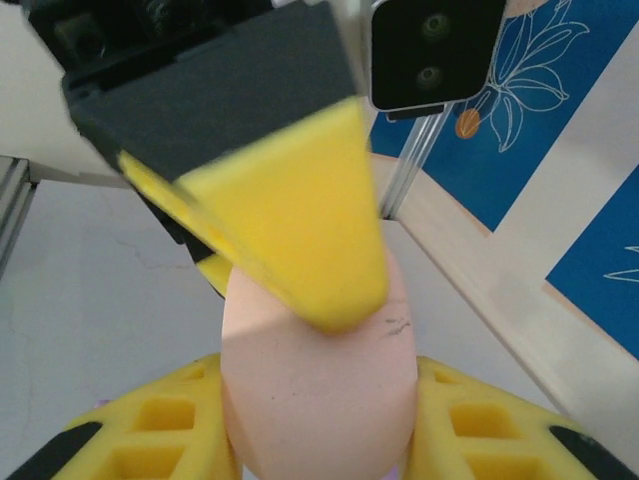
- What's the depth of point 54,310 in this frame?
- 425 mm
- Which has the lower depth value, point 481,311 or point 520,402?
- Point 520,402
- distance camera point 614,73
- 556 mm
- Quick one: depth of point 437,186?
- 839 mm
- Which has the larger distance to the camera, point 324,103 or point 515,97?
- Point 515,97
